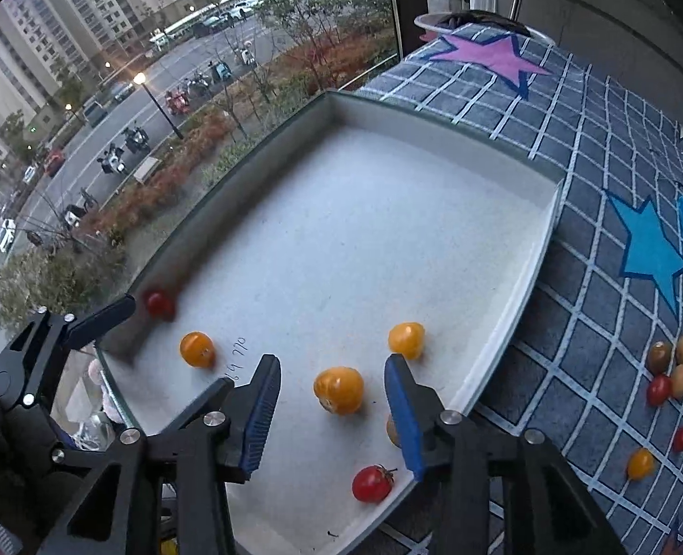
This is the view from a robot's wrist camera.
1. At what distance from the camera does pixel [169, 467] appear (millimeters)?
About 61 mm.
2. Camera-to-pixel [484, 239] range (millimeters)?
The depth is 175 mm.
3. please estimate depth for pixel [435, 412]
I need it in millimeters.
About 82 mm.
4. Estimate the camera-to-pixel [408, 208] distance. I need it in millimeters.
About 194 mm from the camera.
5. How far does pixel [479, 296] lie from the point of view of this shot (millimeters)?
That's 160 mm.
